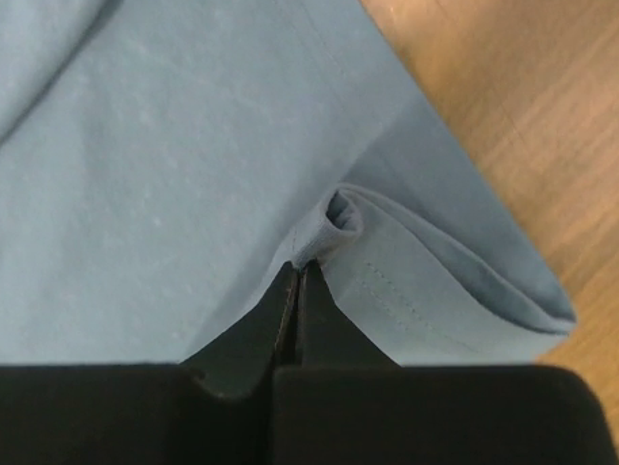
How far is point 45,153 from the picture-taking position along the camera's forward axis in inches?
8.07

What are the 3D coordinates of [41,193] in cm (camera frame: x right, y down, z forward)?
(-10.6, -1.6, 21.1)

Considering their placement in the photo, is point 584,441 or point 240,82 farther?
point 240,82

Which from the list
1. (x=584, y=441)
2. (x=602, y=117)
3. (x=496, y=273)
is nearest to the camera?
(x=584, y=441)

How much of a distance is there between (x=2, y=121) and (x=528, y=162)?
0.636 feet

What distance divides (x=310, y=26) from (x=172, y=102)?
2.22 inches

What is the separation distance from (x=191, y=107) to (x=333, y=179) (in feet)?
0.186

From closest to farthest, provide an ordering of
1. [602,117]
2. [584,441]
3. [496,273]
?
1. [584,441]
2. [602,117]
3. [496,273]

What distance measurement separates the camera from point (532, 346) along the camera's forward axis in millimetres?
191

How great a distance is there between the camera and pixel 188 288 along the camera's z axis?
0.211m

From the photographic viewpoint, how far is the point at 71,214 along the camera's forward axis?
0.692ft

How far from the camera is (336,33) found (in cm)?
17.1

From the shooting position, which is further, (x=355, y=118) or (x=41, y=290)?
(x=41, y=290)

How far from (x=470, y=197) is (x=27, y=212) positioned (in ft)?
0.563

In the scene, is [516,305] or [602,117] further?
[516,305]

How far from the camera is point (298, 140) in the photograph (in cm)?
18.5

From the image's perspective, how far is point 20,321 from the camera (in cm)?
23.2

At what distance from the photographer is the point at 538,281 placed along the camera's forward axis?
0.184 m

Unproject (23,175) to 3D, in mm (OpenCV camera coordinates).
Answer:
(-113, -23, 210)

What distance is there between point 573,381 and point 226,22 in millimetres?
169

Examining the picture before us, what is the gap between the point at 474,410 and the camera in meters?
0.033

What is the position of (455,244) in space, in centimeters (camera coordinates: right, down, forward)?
(5.1, 0.4, 18.4)

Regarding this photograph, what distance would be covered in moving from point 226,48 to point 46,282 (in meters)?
0.124
